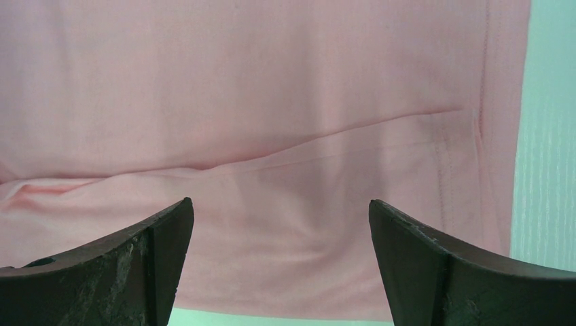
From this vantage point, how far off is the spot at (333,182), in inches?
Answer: 8 in
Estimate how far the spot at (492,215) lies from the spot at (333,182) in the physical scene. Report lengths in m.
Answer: 0.10 m
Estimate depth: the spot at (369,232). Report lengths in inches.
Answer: 8 in
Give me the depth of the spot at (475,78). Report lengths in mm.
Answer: 177 mm
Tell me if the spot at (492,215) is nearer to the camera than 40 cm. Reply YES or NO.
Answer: YES
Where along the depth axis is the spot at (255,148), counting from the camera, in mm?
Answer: 209 mm
